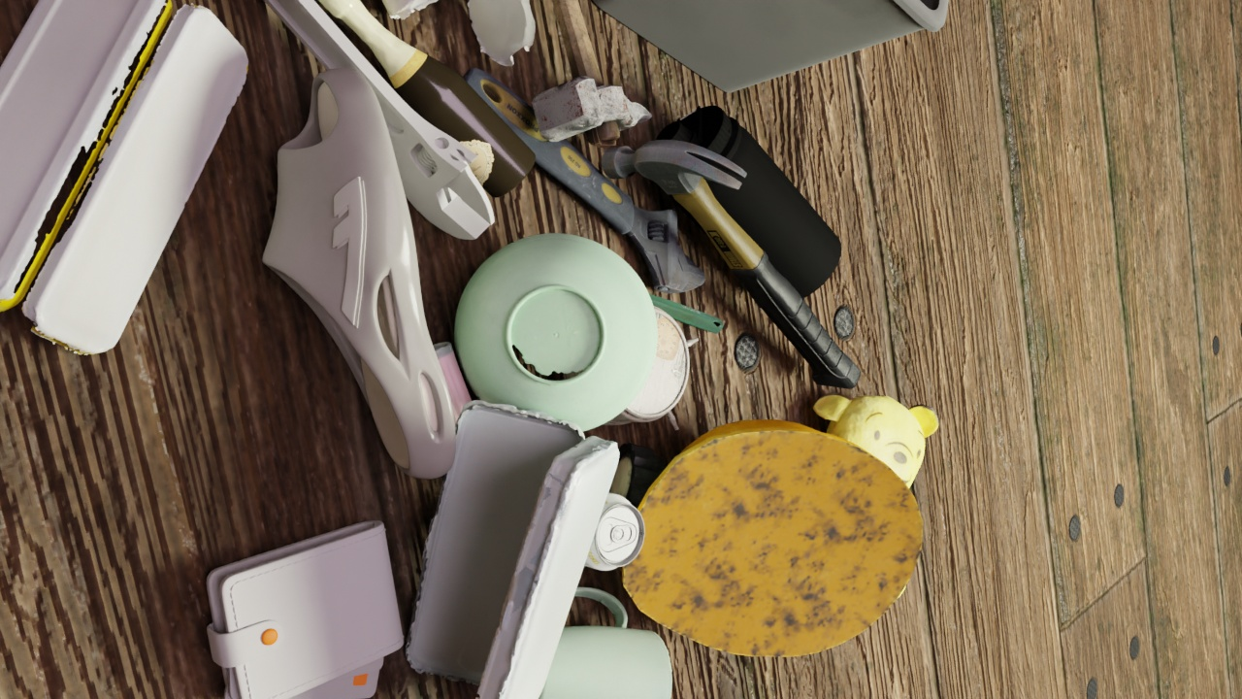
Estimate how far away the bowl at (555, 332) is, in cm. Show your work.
Edges: (453, 332), (657, 332)
Real size across the line of sight ≈ 14.4 cm
Size in pixels = 657 - 453 = 204 px
Focal length ≈ 890 px
Depth = focal length * real size / size in pixels = 890 * 14.4 / 204 = 62.8 cm
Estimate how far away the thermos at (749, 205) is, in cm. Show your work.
Edges: (686, 116), (831, 275)
Real size across the line of sight ≈ 19.0 cm
Size in pixels = sqrt((831 - 686)^2 + (275 - 116)^2) = 215 px
Depth = focal length * real size / size in pixels = 890 * 19.0 / 215 = 78.7 cm
